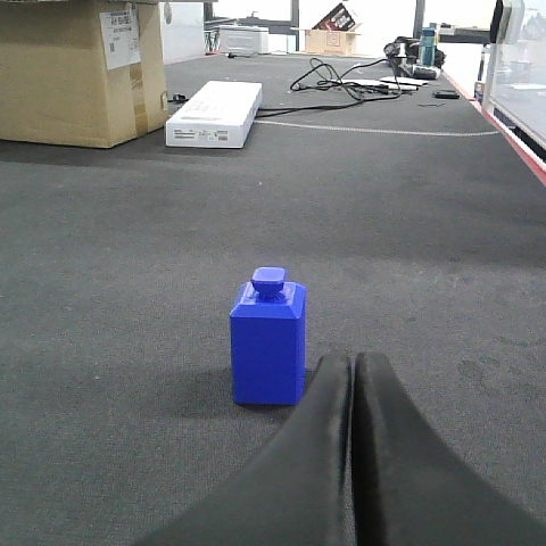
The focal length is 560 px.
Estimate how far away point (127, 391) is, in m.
0.394
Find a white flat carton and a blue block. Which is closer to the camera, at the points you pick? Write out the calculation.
White flat carton: at (213, 115), depth: about 111.9 cm
Blue block: at (270, 340), depth: about 36.7 cm
Depths: 36.7 < 111.9
Closer: blue block
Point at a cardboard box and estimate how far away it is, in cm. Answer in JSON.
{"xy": [69, 67], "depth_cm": 96.1}
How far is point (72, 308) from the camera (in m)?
0.496
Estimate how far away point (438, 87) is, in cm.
214.5
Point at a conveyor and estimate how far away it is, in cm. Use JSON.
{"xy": [480, 284], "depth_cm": 57.9}
